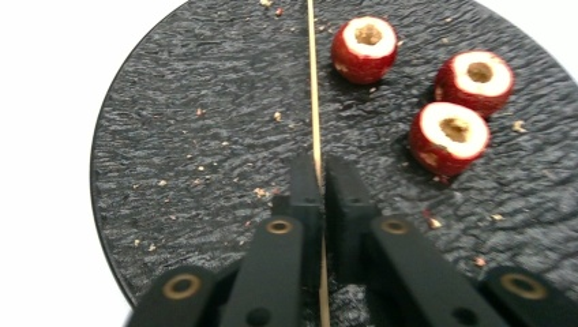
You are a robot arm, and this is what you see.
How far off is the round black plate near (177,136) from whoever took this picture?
12.2 cm.

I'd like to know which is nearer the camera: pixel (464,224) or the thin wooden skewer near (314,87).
Pixel (464,224).

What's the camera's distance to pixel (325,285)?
8.6 cm.

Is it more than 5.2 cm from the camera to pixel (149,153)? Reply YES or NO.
YES.

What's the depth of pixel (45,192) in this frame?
12.6 cm.

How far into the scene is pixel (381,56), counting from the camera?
13.4 cm.

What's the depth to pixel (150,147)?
11.6 cm.

